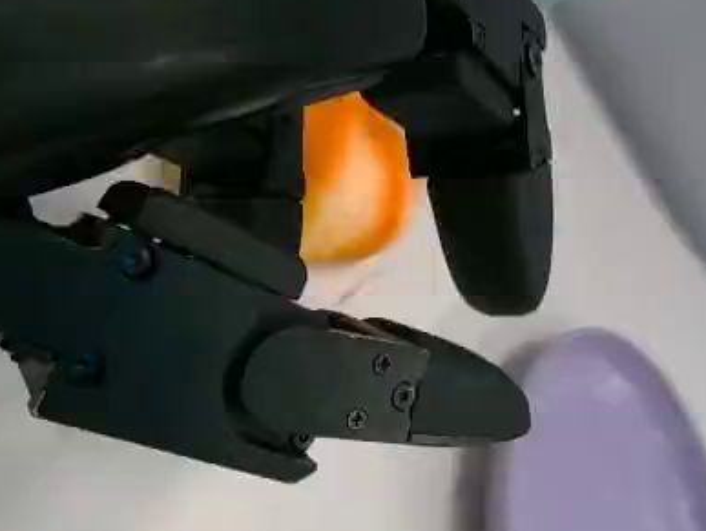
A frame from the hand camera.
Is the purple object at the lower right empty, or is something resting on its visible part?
It is empty.
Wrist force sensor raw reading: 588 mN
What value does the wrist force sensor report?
The wrist force sensor reports 588 mN.
So how much further back is the plate @ (610, 530) than pixel (33, 519), then, in centimeters?
14.9 cm
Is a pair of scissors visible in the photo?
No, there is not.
What is the distance between pixel (405, 489) and the plate @ (610, 530), measured point to point, in centimeters?
13.4 cm
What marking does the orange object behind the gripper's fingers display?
It displays a pale, whitish patch against its orange colour.
